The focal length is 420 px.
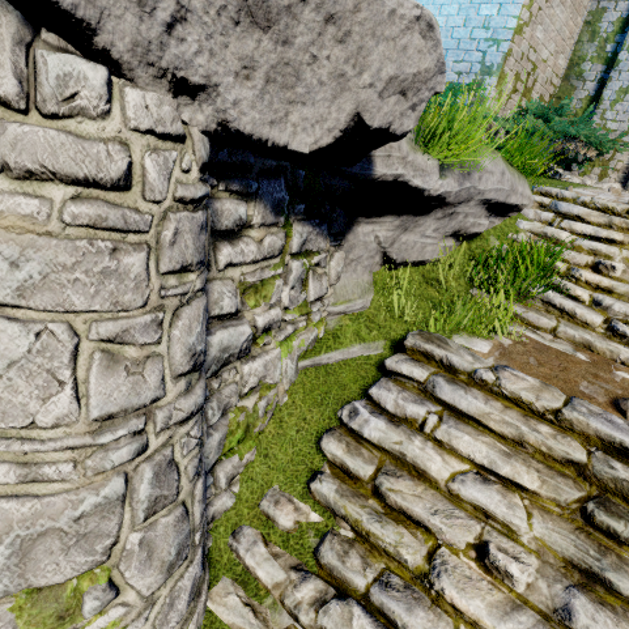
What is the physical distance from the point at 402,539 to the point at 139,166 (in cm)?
295

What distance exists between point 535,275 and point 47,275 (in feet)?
16.6

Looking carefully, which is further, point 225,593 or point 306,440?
point 306,440

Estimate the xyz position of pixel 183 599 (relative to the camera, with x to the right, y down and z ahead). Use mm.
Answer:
(-830, 1830, 2585)

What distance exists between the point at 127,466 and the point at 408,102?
280 cm

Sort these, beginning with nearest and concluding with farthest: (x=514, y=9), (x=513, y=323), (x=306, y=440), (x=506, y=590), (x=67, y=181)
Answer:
1. (x=67, y=181)
2. (x=506, y=590)
3. (x=306, y=440)
4. (x=513, y=323)
5. (x=514, y=9)

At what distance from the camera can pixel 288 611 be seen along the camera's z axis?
2902 mm

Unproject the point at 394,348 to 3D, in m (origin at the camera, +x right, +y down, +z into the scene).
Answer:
(0.95, 0.42, 4.83)

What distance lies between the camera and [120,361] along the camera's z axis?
211 centimetres

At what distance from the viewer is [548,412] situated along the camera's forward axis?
362 cm

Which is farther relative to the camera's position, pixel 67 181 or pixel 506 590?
pixel 506 590

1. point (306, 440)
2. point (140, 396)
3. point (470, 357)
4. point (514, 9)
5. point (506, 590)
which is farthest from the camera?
point (514, 9)

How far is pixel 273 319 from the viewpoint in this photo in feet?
12.2

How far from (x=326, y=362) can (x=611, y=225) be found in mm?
5154

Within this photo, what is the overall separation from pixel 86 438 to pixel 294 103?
213cm

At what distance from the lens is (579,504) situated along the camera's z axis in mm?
3036

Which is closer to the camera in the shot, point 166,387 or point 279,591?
point 166,387

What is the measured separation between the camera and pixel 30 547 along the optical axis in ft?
6.36

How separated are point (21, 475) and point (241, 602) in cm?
190

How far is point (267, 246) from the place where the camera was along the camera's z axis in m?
3.43

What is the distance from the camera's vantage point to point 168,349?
2.32 metres

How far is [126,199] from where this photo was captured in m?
2.07

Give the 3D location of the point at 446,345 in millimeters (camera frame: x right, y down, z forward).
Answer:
(1433, 352, 4393)
